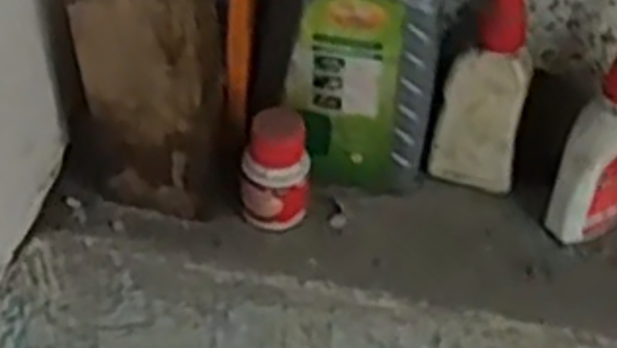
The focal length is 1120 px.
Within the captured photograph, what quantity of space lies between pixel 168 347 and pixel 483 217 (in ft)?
0.74

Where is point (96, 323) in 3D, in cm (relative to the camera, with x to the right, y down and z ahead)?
(-13.9, 9.8, 74.2)

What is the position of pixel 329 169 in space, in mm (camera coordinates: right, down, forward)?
(13, -3, 723)

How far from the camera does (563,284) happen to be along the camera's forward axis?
686 mm

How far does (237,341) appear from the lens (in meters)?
0.73

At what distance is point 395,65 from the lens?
65.6cm

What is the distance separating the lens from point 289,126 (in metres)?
0.67

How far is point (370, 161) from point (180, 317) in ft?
0.52

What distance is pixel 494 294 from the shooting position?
0.67m

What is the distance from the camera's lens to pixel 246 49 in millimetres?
686

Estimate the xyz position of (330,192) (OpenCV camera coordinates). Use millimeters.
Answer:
(15, 12, 727)

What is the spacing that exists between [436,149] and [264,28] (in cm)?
13.8

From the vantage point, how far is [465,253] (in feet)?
2.30

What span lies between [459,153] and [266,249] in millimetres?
140

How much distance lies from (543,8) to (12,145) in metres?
0.33

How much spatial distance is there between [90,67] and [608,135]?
30.2cm

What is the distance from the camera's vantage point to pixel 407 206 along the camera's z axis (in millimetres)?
728

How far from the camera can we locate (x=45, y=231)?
69.8cm
